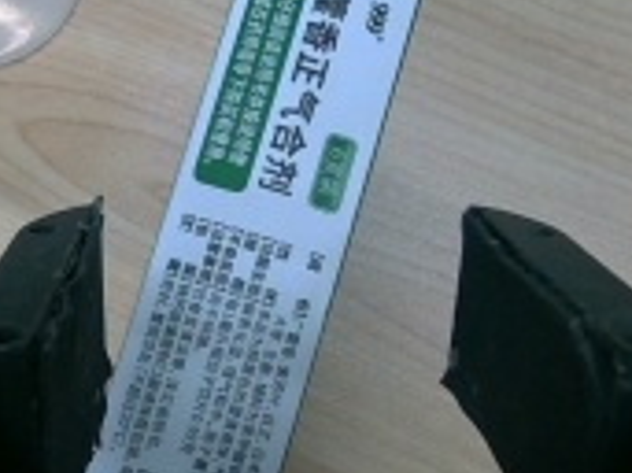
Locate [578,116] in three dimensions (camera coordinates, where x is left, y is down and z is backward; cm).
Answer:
(-6.9, -3.2, -22.5)

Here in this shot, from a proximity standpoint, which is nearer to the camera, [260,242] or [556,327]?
[556,327]

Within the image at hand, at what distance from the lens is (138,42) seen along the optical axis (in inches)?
8.41

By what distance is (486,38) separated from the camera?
22.4 centimetres

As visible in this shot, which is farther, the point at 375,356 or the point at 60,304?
the point at 375,356

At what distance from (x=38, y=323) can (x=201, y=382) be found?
0.047 metres

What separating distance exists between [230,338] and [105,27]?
0.127m

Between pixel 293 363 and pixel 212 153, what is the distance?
0.110 ft

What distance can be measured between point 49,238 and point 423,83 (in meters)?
0.149

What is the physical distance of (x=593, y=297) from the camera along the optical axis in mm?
82

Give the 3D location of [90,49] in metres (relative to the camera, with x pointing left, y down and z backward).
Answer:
(0.062, -0.051, -0.212)

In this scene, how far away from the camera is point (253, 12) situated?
4.78 inches

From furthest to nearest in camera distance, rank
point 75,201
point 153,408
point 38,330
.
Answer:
point 75,201 → point 153,408 → point 38,330

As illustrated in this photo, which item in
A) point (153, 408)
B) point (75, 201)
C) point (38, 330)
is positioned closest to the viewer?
point (38, 330)

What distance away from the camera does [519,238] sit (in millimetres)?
96

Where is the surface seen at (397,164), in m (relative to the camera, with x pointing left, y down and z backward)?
(-0.021, -0.019, -0.218)

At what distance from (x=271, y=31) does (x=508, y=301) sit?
0.183 ft

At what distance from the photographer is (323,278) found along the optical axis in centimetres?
12.0

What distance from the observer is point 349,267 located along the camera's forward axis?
21.4cm

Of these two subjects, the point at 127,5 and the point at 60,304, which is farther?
the point at 127,5

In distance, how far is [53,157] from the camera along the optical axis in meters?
0.208

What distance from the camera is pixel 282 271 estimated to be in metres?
0.119
